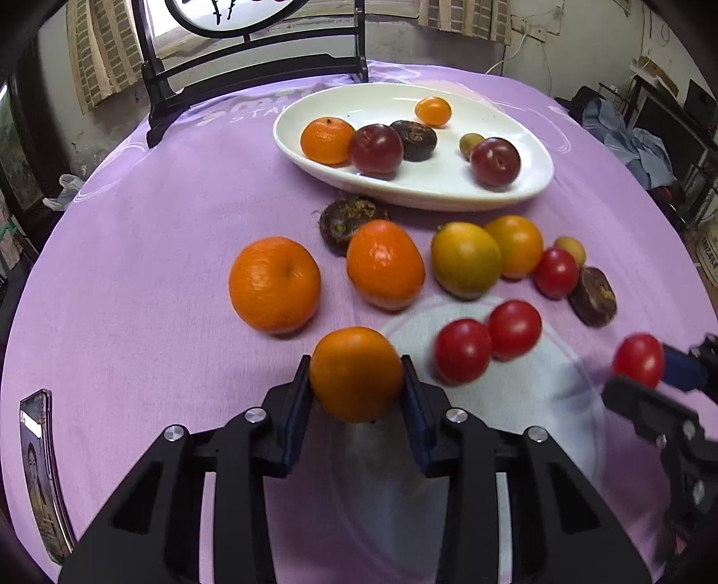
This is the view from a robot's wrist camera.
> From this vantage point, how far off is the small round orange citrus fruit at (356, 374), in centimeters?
9.3 cm.
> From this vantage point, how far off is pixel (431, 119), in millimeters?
238 mm.
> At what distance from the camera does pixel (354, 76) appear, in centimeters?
34.9 cm.
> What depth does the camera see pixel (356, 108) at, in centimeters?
26.7 cm.
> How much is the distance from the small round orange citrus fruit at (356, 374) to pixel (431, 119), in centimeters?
26.8 cm.
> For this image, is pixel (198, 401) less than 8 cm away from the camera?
No.
